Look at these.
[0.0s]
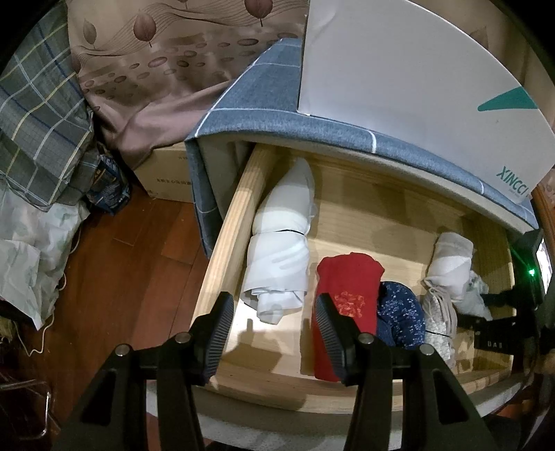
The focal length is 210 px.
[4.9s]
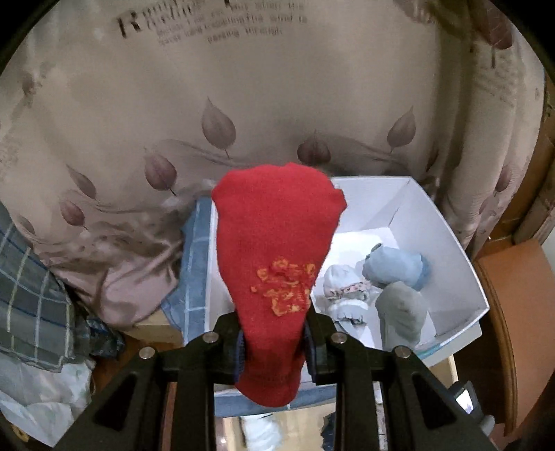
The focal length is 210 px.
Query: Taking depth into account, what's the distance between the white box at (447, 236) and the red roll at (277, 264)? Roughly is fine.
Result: 24 centimetres.
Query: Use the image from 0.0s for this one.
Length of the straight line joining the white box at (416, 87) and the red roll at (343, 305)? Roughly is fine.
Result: 19 centimetres.
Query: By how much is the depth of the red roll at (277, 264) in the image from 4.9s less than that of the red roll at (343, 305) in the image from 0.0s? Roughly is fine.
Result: 8 centimetres.
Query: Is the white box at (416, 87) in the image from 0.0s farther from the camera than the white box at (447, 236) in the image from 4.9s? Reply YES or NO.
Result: NO.
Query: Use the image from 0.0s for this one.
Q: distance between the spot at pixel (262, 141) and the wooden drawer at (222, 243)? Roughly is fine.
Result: 8 centimetres.
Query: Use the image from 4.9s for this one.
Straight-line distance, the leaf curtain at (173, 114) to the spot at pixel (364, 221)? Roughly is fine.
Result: 34 centimetres.
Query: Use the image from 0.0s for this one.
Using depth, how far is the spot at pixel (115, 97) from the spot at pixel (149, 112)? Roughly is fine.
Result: 14 centimetres.
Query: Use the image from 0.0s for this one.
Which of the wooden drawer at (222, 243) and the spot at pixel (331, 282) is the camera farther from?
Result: The spot at pixel (331, 282).
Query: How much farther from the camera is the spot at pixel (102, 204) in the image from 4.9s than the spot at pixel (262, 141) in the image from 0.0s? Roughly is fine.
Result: 17 centimetres.
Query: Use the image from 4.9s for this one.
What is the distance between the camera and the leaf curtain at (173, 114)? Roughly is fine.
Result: 24 centimetres.
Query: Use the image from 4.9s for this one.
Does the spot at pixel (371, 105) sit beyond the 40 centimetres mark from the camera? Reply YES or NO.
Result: NO.
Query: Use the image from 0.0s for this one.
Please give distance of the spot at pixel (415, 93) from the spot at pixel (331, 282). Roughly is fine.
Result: 18 centimetres.
